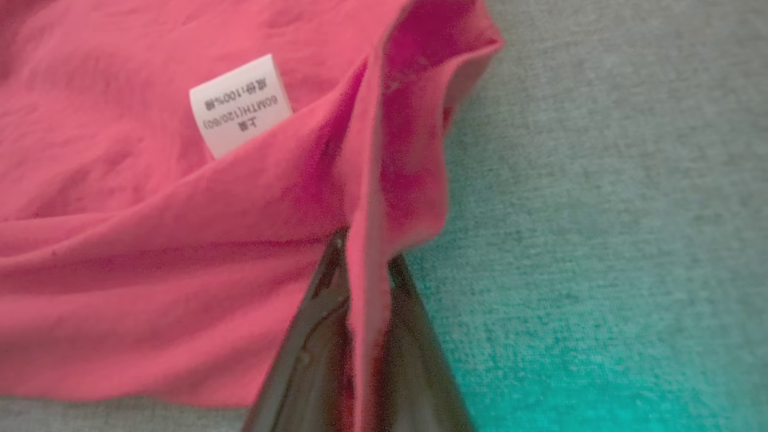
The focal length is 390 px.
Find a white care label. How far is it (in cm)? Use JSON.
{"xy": [239, 104], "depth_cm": 10.4}
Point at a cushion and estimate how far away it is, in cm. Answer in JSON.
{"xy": [604, 384], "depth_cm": 7.6}
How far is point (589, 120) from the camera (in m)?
0.097
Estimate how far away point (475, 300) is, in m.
0.088
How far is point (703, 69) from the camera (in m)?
0.095
